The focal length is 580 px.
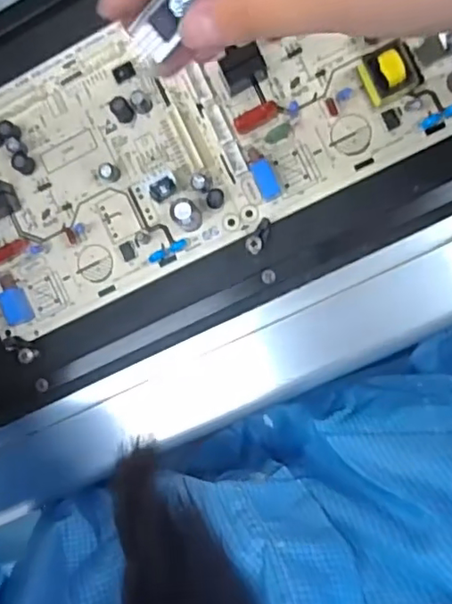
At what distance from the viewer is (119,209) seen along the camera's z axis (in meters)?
0.30

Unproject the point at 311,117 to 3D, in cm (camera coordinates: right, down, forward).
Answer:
(4.2, -9.2, 29.6)

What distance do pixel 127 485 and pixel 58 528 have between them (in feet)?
0.15

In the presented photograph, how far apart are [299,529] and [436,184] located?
173mm

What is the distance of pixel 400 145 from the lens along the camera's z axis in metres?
0.29

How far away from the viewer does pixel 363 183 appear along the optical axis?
0.30 meters

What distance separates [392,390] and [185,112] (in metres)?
0.18

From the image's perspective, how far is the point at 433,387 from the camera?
0.32 metres

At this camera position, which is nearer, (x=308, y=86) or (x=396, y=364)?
(x=308, y=86)

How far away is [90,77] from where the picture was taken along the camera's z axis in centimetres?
30.3

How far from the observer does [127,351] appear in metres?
0.30

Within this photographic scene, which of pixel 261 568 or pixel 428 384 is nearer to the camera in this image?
pixel 261 568

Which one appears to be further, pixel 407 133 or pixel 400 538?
pixel 407 133

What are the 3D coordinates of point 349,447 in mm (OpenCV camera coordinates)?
(57, 68, 275)

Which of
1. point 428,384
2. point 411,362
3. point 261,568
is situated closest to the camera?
point 261,568

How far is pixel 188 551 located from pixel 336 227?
170 mm

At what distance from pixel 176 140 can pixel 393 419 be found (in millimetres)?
177

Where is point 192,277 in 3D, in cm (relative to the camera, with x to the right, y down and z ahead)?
(-1.8, -1.3, 30.6)

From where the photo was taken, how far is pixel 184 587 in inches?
8.58

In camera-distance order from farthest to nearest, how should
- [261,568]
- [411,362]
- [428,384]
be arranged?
1. [411,362]
2. [428,384]
3. [261,568]

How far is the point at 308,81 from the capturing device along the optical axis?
29.6 centimetres

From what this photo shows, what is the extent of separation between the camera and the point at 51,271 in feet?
1.01

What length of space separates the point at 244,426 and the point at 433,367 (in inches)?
7.79
